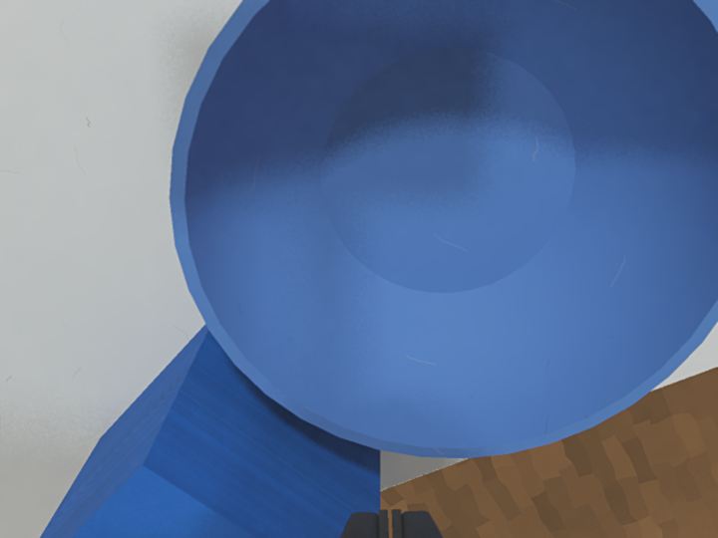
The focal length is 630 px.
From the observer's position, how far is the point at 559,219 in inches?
6.23

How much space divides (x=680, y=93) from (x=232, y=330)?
10.5cm

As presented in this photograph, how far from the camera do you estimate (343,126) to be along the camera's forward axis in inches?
5.91

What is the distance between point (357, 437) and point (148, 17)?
108 mm

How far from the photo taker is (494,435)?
15.0cm

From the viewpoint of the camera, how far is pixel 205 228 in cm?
13.4

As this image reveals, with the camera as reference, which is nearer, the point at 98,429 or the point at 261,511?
the point at 261,511

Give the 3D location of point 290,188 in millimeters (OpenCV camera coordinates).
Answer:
(-16, -19, 152)

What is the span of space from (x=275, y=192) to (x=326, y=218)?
0.016m

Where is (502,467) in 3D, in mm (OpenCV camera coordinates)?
(311, 433, 1379)

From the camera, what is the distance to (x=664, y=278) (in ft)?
0.467

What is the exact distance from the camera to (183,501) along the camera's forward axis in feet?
0.408

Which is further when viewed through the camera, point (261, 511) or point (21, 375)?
point (21, 375)

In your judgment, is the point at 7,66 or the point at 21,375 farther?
the point at 21,375

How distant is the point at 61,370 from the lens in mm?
187

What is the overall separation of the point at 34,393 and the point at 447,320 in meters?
0.126

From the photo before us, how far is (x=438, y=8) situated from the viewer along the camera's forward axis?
0.133 metres
